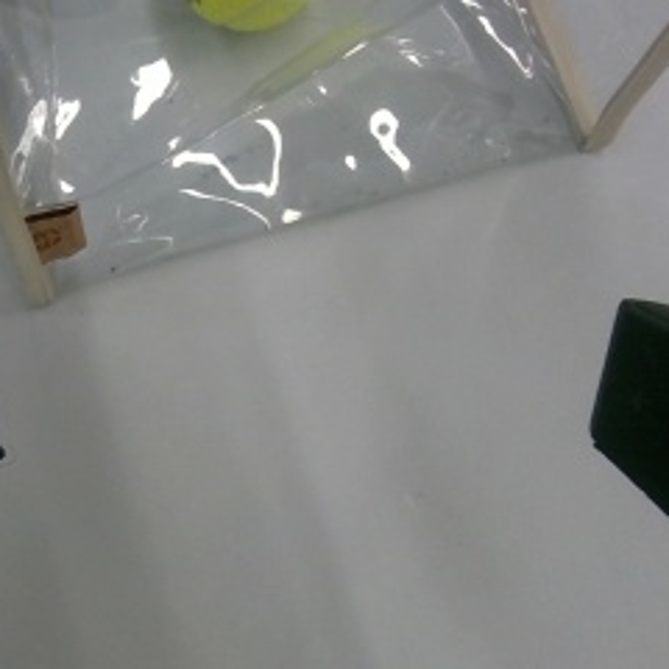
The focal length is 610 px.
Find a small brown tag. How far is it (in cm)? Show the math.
Location: (54, 235)
Edges: (34, 238), (81, 223)
Span in pixels = √((81 − 34)² + (238 − 223)²) = 49 px
True span ≈ 1.6 cm
Depth = focal length × true span / span in pixels = 610 × 1.6 / 49 = 19.9 cm
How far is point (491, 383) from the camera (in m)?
0.242
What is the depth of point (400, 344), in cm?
24.4
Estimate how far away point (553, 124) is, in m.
0.263
